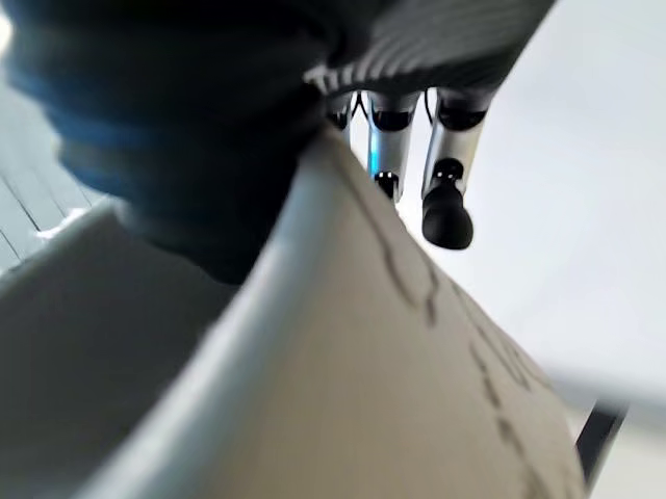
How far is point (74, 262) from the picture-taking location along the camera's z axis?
7.2cm

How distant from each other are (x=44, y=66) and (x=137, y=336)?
0.049m

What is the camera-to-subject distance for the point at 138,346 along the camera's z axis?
0.217ft

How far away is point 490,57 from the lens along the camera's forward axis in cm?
6.9

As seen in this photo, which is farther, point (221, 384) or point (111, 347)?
point (111, 347)

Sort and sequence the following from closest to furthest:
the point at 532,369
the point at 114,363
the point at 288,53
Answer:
the point at 288,53
the point at 114,363
the point at 532,369

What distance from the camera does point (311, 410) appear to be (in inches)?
1.63

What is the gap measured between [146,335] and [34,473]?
57 mm

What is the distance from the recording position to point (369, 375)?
0.048 metres

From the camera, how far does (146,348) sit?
2.59 inches

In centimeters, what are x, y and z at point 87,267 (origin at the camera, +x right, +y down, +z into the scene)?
(-5.1, 0.1, 7.2)

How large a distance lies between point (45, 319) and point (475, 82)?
117 mm

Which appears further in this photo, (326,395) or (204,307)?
(204,307)

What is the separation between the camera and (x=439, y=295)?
0.066 m

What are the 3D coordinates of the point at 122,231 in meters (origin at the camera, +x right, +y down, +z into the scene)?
(-0.043, -0.008, 0.072)

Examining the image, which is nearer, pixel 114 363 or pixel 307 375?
pixel 307 375

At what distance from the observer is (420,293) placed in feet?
0.202

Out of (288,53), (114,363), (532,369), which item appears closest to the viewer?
(288,53)

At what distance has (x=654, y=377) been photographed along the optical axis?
377 millimetres

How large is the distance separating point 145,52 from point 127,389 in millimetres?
60

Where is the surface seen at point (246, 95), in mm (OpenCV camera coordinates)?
(-9, -21, 41)

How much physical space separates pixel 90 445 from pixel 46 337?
0.026m
